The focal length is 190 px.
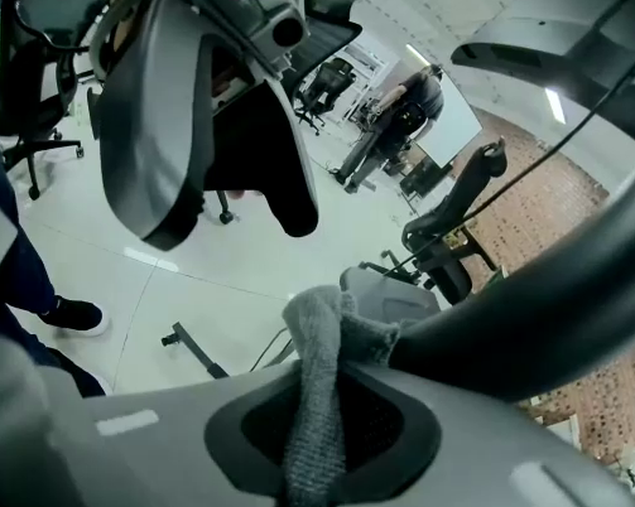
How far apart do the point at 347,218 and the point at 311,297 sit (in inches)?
64.59

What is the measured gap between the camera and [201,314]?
0.63 meters

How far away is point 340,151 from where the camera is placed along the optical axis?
9.676ft

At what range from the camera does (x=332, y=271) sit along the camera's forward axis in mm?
1151

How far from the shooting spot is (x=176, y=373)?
0.47 m

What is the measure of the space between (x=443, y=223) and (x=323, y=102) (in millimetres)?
2510

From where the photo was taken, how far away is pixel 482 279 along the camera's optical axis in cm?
221.3

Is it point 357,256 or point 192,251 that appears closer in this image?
point 192,251

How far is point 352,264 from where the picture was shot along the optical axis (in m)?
1.32

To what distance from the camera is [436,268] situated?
3.033 feet

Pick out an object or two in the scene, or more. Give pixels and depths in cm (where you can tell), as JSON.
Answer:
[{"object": "pole", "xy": [556, 305]}, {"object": "grey cloth", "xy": [317, 384], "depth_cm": 8.6}]

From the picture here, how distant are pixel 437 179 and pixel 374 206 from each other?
167.9 cm

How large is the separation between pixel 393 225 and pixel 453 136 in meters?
1.97

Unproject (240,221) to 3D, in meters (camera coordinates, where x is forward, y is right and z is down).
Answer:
(1.001, -0.418, -0.176)

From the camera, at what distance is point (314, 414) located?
79mm

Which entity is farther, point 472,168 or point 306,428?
point 472,168

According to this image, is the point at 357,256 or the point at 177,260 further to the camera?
the point at 357,256

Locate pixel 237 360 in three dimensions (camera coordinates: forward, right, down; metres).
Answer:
(0.594, -0.286, 0.372)
